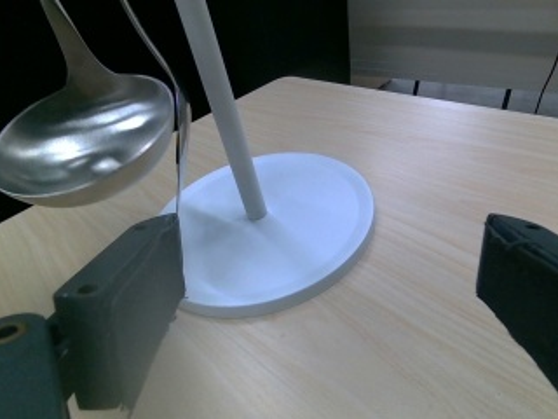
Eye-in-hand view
Of the spot at <192, 23> and the spot at <328, 400>, the one sitting further away is the spot at <192, 23>.
From the viewpoint of this photo, the spot at <229, 189> is 38.1 centimetres away.
The distance from the camera to the spot at <510, 355> is 20.3 centimetres.
Between the spot at <281, 189> and the spot at <431, 383>, the one closer to the camera is the spot at <431, 383>.
The camera is separated from the spot at <360, 231> by 29.3 centimetres.
